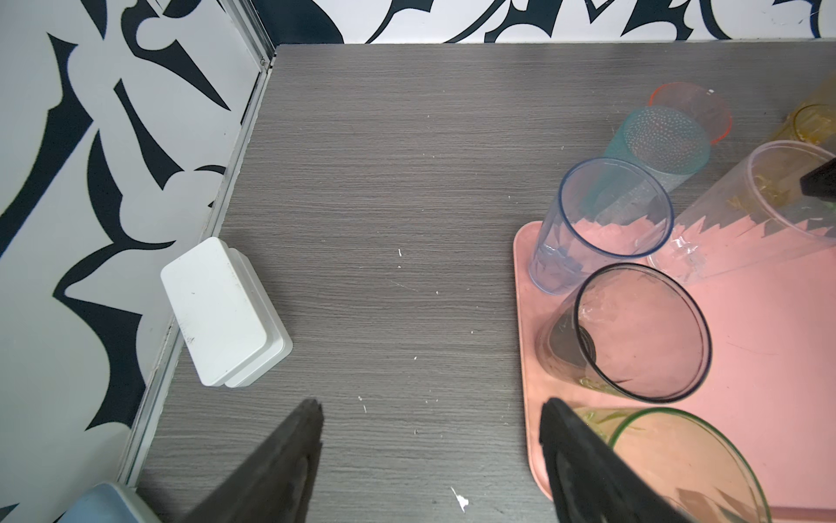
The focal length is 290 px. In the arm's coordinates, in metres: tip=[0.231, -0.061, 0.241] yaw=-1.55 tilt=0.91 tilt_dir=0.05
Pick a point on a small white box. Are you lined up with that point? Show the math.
Small white box: at (233, 331)
Where the gripper would land if it went straight down: (433, 406)
Gap right in the image ≈ -0.194 m
Gap up in the image ≈ 0.063 m
Image right, in the arm's axes = (cos(yaw), sin(yaw)) = (cos(-1.55), sin(-1.55)) = (0.021, -1.000)
Image up, in the arm's axes = (-sin(yaw), cos(yaw)) = (1.000, 0.021)
Move = gap right * image right + gap up * image up = -0.194 * (0.021, -1.000) + 0.063 * (1.000, 0.021) = (0.059, 0.195) m
Target = tip + move = (0.231, -0.061) + (0.059, 0.195) = (0.290, 0.134) m
Distance to move = sqrt(0.059^2 + 0.195^2) = 0.204 m
Lined up (within 0.02 m)? 0.204 >= 0.02, so no
